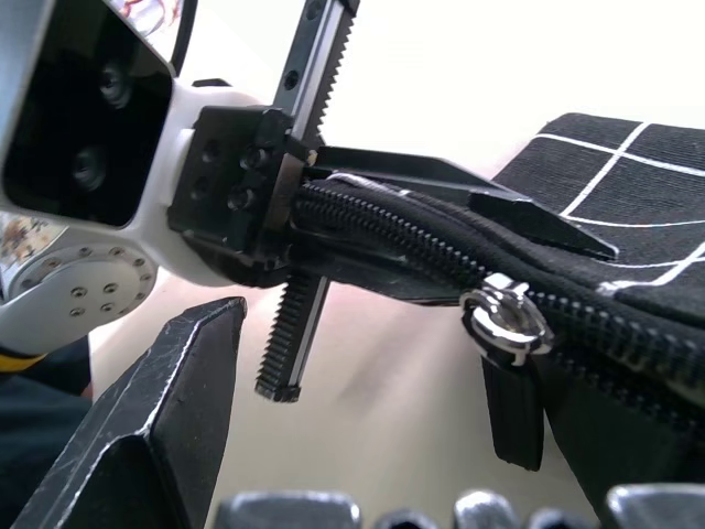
whether the spot at (399, 375) is farther from the viewer than the metal slider at (500, 323)
Reply YES or NO.
YES

Report the depth value at the spot at (279, 171). Report lengths in inches.
About 3.9 in

Out of the spot at (111, 399) and the spot at (295, 368), which is closer in?
The spot at (111, 399)

